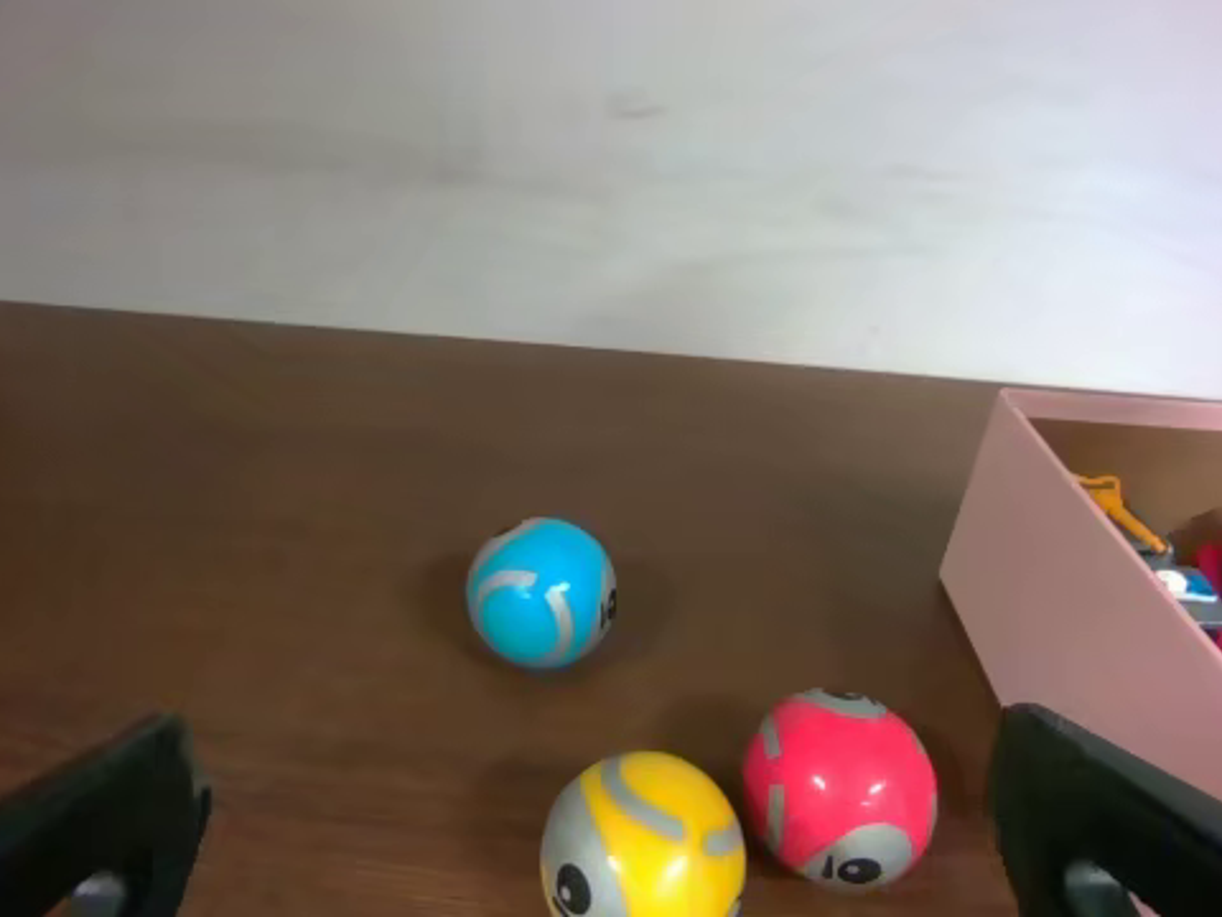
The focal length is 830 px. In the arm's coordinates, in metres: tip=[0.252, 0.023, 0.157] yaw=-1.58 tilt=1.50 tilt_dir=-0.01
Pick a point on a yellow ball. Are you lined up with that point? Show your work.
Yellow ball: at (642, 857)
Where the gripper would land if lowered vertically: below the image
Offset right in the image: about 0.018 m
Offset up in the image: about 0.070 m
Image right, in the arm's axes = (cos(yaw), sin(yaw)) = (cos(-1.58), sin(-1.58)) = (-0.009, -1.000)
Image up, in the arm's axes = (-sin(yaw), cos(yaw)) = (1.000, -0.009)
Move = offset right * image right + offset up * image up = 0.018 * (-0.009, -1.000) + 0.070 * (1.000, -0.009) = (0.070, -0.019) m
Goal = tip + move = (0.252, 0.023) + (0.070, -0.019) = (0.322, 0.004) m
Length of the move = sqrt(0.070^2 + (-0.019)^2) = 0.073 m
Lined up (within 0.02 m)? 0.073 >= 0.02, so no
